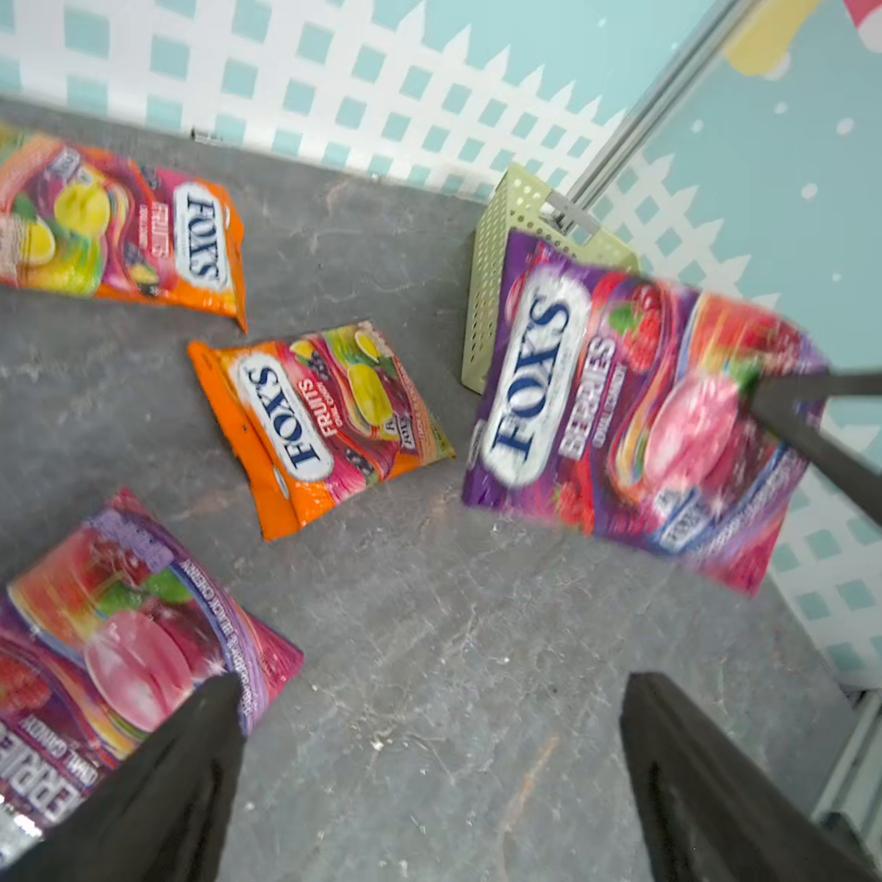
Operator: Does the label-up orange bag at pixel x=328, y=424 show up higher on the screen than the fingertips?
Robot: Yes
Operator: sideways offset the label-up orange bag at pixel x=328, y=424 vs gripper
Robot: Left by 7.0 centimeters
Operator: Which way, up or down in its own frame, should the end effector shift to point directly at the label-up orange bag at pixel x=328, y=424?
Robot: Down
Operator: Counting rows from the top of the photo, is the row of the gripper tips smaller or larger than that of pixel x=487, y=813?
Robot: Smaller
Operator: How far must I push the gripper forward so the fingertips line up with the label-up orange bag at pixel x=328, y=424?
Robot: About 25.5 centimeters
